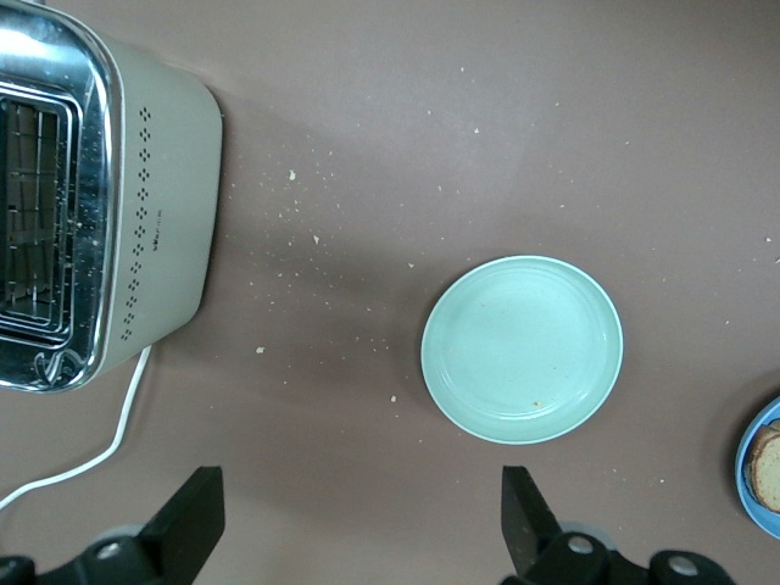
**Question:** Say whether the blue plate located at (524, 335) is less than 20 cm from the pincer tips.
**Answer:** No

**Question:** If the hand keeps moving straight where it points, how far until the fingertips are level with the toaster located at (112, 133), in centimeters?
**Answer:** 13.2

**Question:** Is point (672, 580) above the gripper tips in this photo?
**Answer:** No

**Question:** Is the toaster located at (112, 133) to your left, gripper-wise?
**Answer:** Yes

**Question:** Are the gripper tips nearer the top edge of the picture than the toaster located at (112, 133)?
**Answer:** No

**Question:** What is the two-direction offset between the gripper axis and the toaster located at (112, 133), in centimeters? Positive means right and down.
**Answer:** [-16.0, -15.1]

